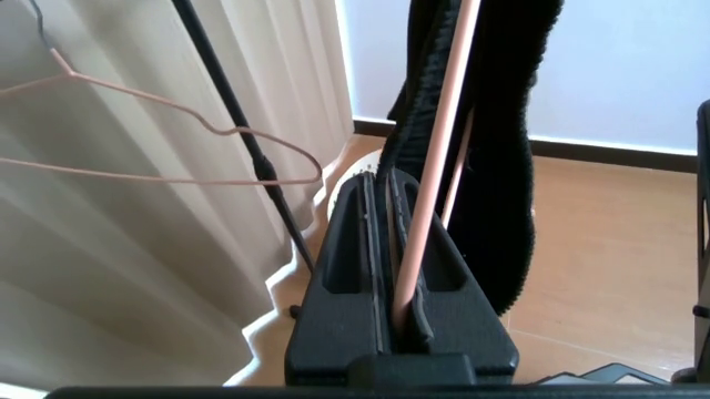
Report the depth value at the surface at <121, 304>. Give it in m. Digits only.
0.68
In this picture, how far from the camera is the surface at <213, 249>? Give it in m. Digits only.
0.87
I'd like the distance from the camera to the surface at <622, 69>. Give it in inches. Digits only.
47
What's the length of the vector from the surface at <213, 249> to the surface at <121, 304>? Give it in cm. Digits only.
23
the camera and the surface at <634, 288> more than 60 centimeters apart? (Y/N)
Y
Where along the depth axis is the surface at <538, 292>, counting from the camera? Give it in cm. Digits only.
122
